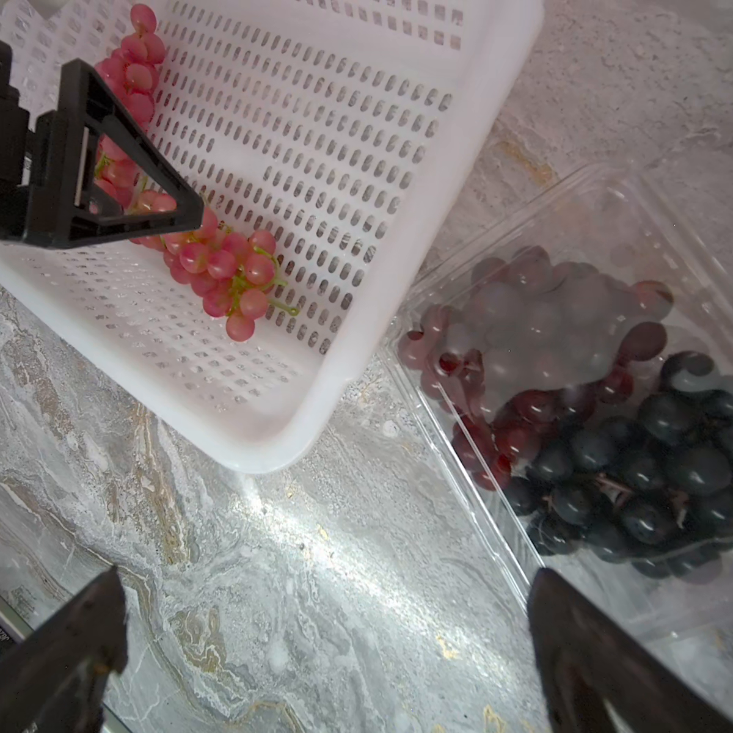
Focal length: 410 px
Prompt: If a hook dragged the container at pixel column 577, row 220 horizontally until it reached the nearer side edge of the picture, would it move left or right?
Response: right

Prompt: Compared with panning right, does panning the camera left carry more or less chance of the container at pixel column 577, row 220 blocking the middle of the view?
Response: less

